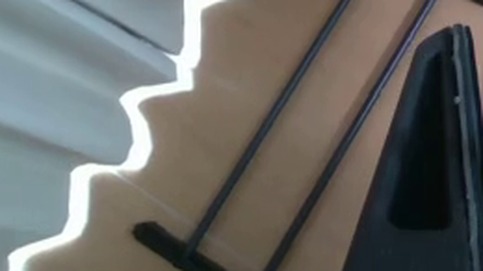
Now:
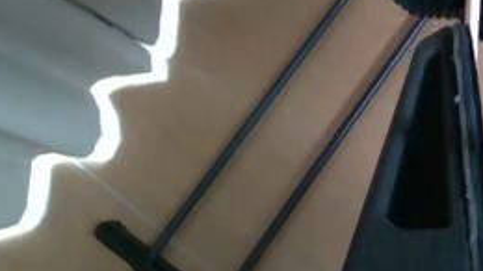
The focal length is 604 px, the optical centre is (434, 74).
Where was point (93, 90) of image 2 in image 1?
[123, 100]
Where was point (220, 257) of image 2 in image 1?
[253, 247]
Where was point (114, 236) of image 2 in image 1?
[152, 236]
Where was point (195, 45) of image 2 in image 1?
[218, 53]
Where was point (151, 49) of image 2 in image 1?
[176, 59]
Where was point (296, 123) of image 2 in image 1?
[316, 114]
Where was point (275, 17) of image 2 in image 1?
[288, 16]
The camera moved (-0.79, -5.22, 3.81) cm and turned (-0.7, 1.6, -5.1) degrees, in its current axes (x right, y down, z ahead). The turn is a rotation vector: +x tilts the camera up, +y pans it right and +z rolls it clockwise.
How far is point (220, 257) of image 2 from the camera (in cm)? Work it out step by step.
Same point in image 1: (253, 247)
Lens distortion: small
With the camera's turn undone = (253, 247) rotated by (0.7, -1.6, 5.1) degrees = (221, 223)
Parallax in y = 223 − 257 = -34 px
Pixels from centre = 223 − 74 = 149 px
Depth = (focal length × move down − pixels from centre × move ahead) / parallax = (604 × (-5.22) − 149 × 3.81) / (-34) = (-3152.88 − 567.69) / (-34) = -3720.57 / (-34) = 109.4 cm
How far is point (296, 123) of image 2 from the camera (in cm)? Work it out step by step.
Same point in image 1: (316, 114)
Lens distortion: small
With the camera's turn undone = (316, 114) rotated by (0.7, -1.6, 5.1) degrees = (296, 95)
Parallax in y = 95 − 123 = -28 px
Pixels from centre = 95 − 74 = 21 px
Depth = (focal length × move down − pixels from centre × move ahead) / parallax = (604 × (-5.22) − 21 × 3.81) / (-28) = (-3152.88 − 80.01) / (-28) = -3232.89 / (-28) = 115.5 cm
